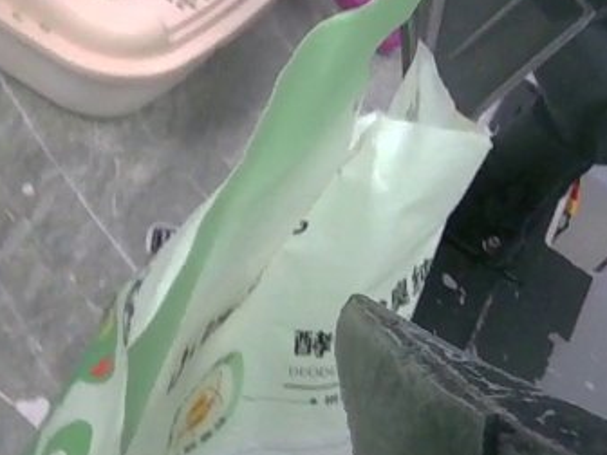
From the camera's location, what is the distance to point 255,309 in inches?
9.21

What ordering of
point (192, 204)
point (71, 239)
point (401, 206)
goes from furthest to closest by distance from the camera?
point (192, 204) > point (71, 239) > point (401, 206)

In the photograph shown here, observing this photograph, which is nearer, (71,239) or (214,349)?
(214,349)

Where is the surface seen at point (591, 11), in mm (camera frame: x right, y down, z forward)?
(105, -81, 316)

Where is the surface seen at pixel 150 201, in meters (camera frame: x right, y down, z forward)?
(-0.102, -0.017, 0.509)

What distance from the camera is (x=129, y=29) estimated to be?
0.448 m

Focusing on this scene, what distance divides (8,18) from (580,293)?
435mm

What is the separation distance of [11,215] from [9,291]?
52 mm

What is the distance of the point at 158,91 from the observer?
1.702 feet

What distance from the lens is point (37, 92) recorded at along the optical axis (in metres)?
0.514

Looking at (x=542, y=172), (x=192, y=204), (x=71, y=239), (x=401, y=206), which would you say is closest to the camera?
(x=401, y=206)

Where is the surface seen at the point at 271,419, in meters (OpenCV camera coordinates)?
(-0.012, 0.065, 0.268)

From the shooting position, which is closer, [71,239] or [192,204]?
[71,239]

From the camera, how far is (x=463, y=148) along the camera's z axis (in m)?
0.230

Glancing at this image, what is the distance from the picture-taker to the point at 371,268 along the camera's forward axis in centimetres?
23.8

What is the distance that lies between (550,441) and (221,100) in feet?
1.682

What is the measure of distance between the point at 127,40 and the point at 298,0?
0.823ft

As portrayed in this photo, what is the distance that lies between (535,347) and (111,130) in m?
0.320

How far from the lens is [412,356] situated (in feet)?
0.372

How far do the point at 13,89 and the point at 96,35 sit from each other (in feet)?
0.347

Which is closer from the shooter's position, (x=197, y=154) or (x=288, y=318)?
(x=288, y=318)

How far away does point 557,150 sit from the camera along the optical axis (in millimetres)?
571

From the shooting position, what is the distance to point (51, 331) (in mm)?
437
